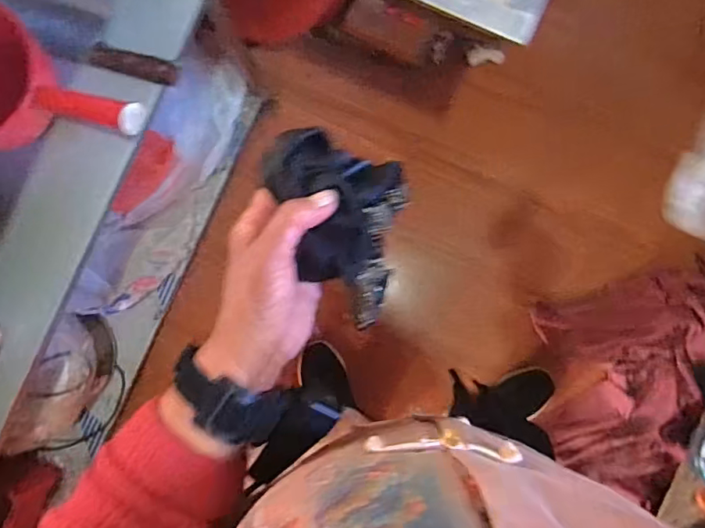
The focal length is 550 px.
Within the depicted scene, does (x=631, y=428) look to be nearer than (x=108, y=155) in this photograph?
No

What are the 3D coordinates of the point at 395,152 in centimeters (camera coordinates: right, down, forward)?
(10.2, -26.8, 131.1)

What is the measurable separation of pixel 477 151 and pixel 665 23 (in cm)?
57.2

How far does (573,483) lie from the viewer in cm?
28.6

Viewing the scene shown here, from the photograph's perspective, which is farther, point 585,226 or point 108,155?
point 585,226

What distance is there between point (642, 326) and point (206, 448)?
1.124 m

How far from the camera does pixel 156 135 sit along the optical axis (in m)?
0.998

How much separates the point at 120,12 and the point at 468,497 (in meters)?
0.765

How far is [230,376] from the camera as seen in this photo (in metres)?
0.319

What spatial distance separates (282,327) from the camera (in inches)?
13.22

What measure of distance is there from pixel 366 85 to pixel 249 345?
1029 millimetres

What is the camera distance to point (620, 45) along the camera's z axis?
147.0 centimetres

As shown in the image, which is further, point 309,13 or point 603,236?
point 603,236

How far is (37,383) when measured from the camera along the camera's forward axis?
91.6cm

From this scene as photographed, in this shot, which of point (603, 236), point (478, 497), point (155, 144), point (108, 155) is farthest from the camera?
point (603, 236)

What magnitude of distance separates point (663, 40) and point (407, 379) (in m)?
1.077

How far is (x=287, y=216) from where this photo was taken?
0.327m

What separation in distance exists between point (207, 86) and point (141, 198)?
259 millimetres

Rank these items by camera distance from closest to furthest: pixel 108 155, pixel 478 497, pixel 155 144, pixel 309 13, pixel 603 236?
pixel 478 497, pixel 108 155, pixel 155 144, pixel 309 13, pixel 603 236

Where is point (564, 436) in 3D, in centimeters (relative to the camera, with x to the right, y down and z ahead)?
(46.6, 37.9, 119.8)

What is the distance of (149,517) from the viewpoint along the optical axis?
293 mm

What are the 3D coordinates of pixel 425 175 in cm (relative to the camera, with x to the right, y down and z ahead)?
(17.9, -21.8, 133.7)

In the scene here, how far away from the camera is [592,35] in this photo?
1.505 m
